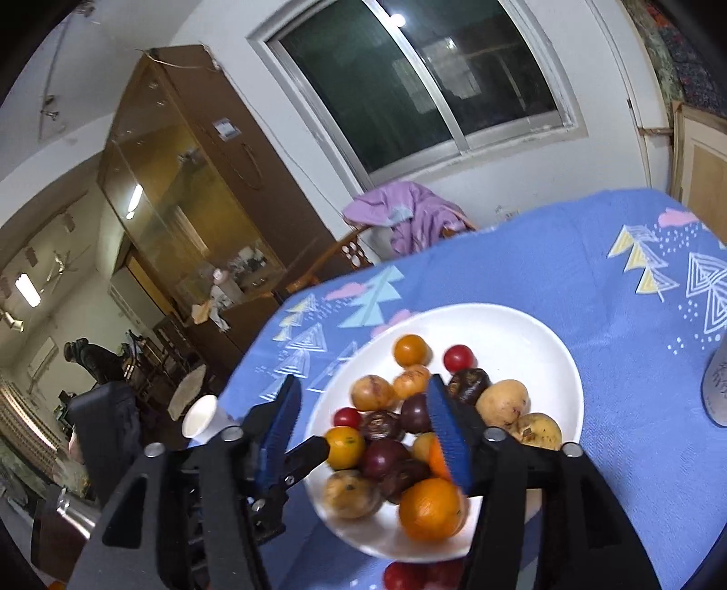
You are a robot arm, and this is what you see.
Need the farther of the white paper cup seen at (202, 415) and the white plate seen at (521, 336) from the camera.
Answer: The white paper cup.
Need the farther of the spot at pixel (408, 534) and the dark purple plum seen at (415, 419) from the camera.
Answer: The dark purple plum seen at (415, 419).
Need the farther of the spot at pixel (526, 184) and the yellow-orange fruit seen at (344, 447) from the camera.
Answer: The spot at pixel (526, 184).
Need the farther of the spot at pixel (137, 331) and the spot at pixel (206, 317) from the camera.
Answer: The spot at pixel (137, 331).
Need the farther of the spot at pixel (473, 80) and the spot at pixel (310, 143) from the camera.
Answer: The spot at pixel (310, 143).
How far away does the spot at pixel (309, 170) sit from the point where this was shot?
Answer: About 1.265 metres.
